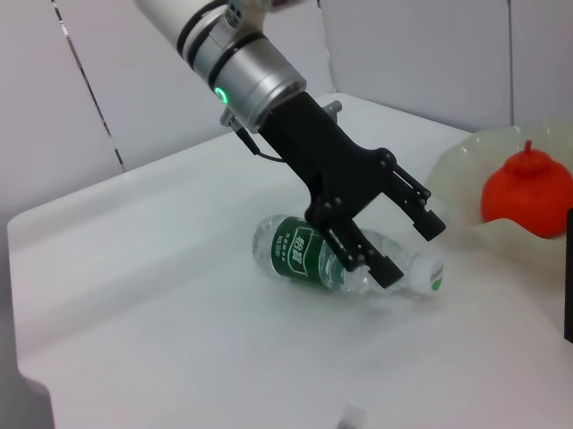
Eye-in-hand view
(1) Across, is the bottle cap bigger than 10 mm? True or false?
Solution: True
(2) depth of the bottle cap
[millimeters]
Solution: About 443 mm
